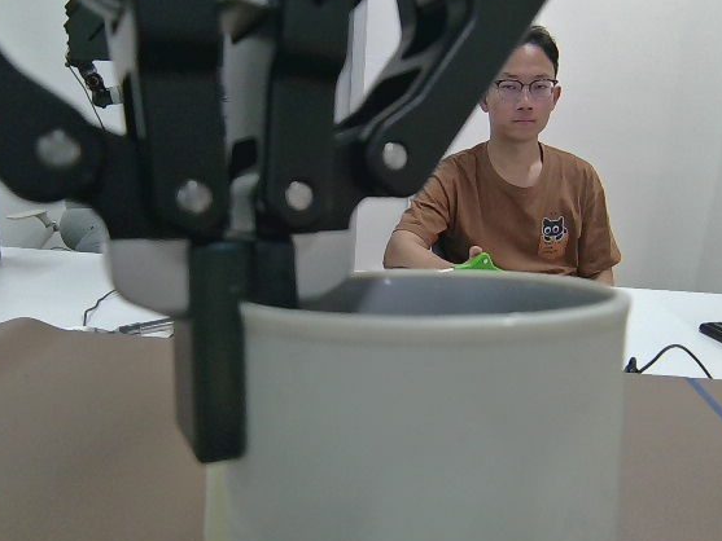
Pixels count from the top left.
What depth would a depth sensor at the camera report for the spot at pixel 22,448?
46.7 cm
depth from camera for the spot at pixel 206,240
10.9 cm
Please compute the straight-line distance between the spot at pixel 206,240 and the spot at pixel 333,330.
3.3 cm
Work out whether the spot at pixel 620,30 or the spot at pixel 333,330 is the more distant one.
the spot at pixel 620,30
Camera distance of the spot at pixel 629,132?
242.7 cm
